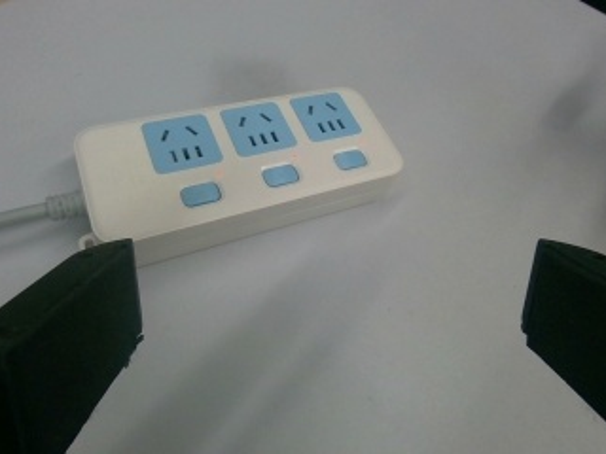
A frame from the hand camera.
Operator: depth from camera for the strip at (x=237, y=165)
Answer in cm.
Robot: approx. 20.9 cm
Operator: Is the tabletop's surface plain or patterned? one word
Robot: Plain
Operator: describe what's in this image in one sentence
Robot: A white power strip with blue socket panels and blue switches lies on a pale surface, with dark gripper fingers at the left and right edges.
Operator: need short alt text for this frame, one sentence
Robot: A white and blue power strip on a light tabletop, seen between two black gripper fingers.
